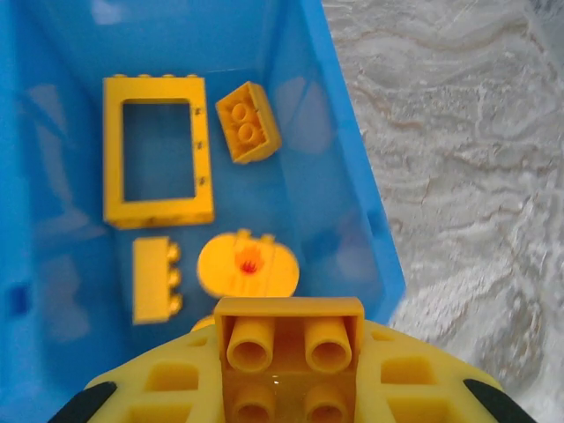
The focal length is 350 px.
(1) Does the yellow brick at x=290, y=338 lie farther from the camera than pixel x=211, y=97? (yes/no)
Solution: No
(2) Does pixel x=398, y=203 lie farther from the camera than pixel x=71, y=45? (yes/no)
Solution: Yes
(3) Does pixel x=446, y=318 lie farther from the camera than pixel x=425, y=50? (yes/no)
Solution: No
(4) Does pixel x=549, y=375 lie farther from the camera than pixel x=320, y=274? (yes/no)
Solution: Yes
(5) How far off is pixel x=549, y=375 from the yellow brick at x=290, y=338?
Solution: About 302 millimeters
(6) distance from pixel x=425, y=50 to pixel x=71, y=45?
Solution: About 291 millimeters
